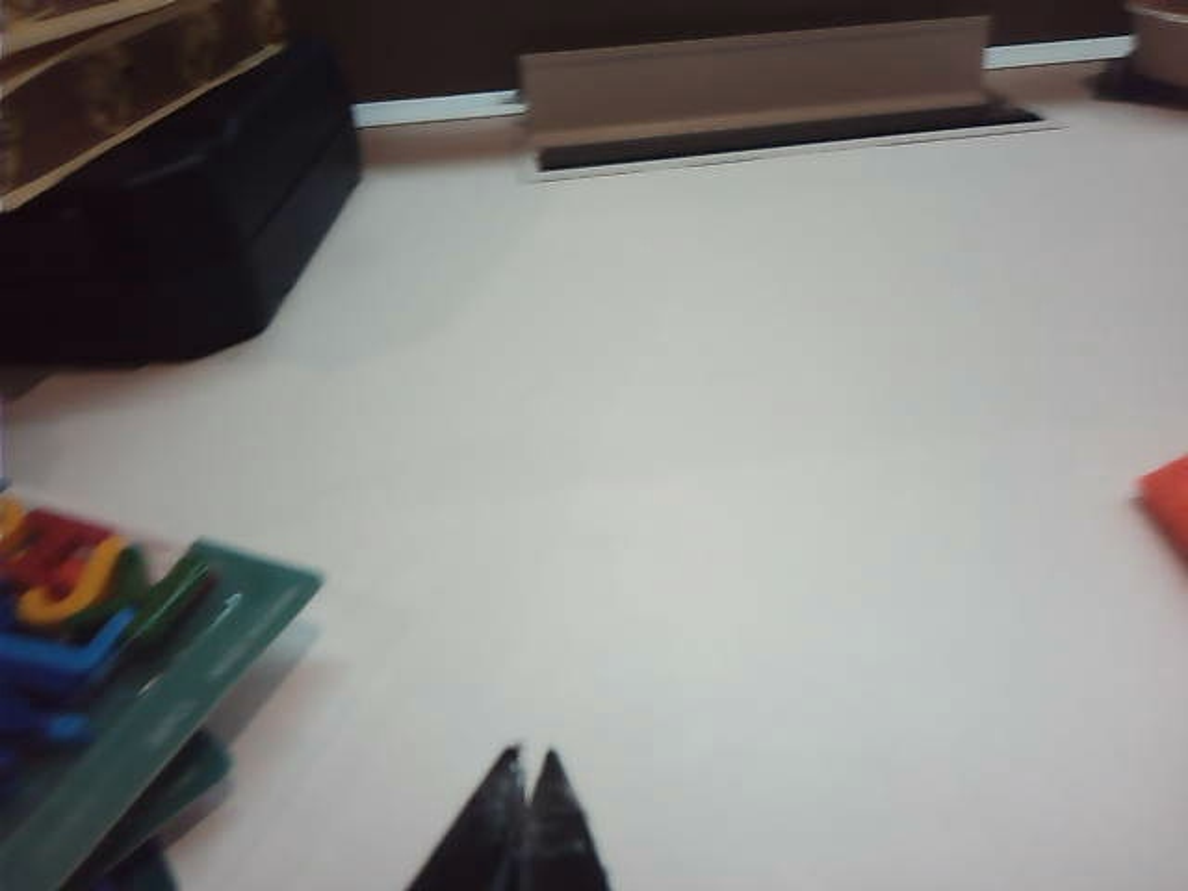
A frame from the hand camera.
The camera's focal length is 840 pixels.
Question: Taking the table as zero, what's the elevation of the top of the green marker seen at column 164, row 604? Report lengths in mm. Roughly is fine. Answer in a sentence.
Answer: The top of the green marker seen at column 164, row 604 is 38 millimetres above the table.

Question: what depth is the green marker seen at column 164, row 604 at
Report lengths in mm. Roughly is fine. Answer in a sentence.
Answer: The estimated depth of the green marker seen at column 164, row 604 from the camera is 229 millimetres.

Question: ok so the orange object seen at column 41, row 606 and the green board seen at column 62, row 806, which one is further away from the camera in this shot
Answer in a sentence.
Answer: Of the orange object seen at column 41, row 606 and the green board seen at column 62, row 806, the more remote from the camera is the orange object.

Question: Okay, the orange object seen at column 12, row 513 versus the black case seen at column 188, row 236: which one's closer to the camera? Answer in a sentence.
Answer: The nearer to the camera, of the orange object seen at column 12, row 513 and the black case seen at column 188, row 236, is the orange object.

